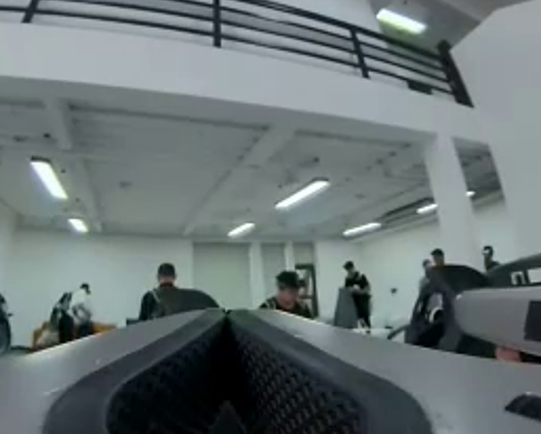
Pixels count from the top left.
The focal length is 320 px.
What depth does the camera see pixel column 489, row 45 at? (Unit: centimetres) 292.3 centimetres
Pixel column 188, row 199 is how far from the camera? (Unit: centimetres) 456.2 centimetres
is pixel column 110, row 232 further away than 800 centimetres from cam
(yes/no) no
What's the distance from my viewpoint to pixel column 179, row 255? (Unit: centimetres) 621.0 centimetres
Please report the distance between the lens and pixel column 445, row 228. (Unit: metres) 2.763 metres
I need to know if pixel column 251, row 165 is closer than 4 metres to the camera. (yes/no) yes
